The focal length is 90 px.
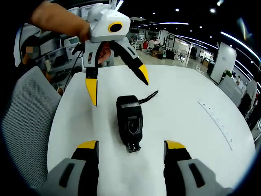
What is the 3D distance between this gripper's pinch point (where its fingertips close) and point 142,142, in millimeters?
67

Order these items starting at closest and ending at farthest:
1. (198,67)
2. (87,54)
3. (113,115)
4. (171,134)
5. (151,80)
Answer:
(87,54) → (171,134) → (113,115) → (151,80) → (198,67)

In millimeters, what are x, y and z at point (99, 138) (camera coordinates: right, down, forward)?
(-77, 88, 179)

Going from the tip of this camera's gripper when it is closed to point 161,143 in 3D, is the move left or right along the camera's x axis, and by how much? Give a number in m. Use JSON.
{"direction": "right", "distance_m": 0.065}

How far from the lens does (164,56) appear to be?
4.01 m

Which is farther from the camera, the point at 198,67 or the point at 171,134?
the point at 198,67

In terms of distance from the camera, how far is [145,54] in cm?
452.2

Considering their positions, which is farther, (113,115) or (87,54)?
(113,115)

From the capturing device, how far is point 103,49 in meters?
0.17

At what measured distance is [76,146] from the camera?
0.495 feet

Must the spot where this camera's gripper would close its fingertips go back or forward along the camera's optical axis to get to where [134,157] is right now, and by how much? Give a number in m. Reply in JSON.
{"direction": "forward", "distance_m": 0.026}

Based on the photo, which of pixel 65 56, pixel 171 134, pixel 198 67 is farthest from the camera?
pixel 198 67

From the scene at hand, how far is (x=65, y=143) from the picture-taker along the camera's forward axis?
0.15m

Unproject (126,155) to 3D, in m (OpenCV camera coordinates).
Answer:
(-0.012, 0.114, 0.154)

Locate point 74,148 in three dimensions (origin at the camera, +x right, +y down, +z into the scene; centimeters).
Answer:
(-13.5, 11.1, 14.5)

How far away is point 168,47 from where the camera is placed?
4.22 meters

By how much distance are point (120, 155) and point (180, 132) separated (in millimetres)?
167

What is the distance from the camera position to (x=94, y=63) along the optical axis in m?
0.14

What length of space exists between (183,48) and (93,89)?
6.26 m

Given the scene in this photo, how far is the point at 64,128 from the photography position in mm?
178

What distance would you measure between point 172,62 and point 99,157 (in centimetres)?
478.4

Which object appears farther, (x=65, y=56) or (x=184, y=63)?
(x=184, y=63)

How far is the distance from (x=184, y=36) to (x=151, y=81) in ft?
21.11

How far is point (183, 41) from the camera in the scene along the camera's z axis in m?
3.98

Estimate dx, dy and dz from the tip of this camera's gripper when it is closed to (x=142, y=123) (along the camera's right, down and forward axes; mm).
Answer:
(15, -19, 34)

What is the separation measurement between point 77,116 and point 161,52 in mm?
4935

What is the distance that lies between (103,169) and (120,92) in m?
0.26
